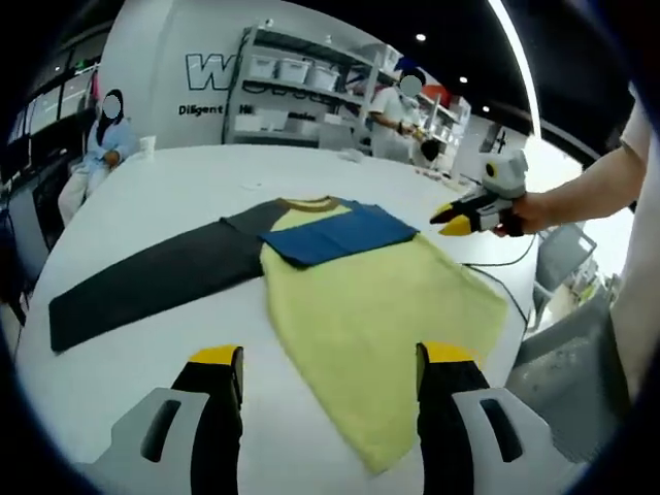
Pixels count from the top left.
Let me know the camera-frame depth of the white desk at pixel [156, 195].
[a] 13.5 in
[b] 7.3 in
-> [a]
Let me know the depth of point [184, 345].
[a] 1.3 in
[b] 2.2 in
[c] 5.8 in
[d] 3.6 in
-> [c]
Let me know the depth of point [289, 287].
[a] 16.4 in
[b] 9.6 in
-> [b]
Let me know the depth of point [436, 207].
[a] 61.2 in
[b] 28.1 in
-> [b]
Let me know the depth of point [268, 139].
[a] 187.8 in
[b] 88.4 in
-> [b]
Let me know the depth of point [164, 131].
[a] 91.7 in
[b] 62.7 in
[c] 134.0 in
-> [b]
